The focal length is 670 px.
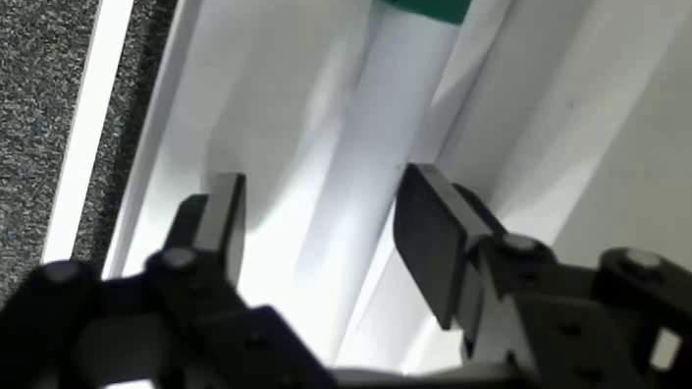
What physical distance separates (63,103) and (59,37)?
8.0 centimetres

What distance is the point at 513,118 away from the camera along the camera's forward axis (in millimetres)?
156

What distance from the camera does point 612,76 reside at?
151mm

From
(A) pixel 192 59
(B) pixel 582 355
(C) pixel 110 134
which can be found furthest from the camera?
(C) pixel 110 134

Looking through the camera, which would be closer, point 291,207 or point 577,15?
point 577,15

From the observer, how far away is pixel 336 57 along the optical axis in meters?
0.160

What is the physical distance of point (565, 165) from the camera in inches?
6.12

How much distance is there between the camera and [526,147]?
155 mm

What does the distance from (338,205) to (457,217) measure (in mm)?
38

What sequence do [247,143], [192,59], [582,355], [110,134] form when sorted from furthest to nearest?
[110,134], [247,143], [192,59], [582,355]

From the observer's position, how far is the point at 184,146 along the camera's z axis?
0.500 feet

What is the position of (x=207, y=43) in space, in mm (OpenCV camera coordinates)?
(-29, -32, 139)

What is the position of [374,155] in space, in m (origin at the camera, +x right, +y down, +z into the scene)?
(0.006, -0.010, 0.174)

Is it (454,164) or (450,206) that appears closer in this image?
(450,206)

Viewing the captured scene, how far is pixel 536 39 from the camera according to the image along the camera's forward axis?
154 mm

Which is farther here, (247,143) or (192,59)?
(247,143)

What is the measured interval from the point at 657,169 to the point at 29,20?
62.8cm

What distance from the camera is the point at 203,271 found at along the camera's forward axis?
121mm

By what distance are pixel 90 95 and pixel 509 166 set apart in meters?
0.518

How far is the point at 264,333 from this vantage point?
101 mm

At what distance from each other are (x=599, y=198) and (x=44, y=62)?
1.970 feet

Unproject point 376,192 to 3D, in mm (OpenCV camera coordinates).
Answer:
(7, -1, 177)
